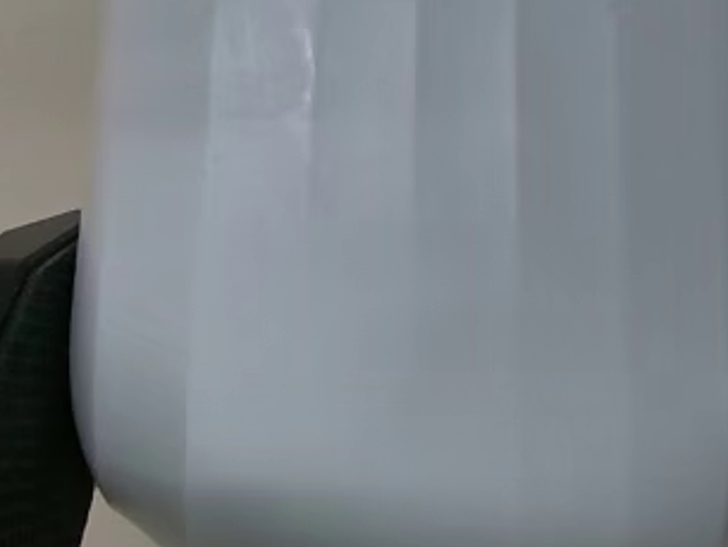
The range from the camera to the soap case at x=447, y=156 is seventy-one millimetres.
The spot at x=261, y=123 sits seventy-two millimetres from the camera.
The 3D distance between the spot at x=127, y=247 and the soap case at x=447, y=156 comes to twenty-six millimetres.
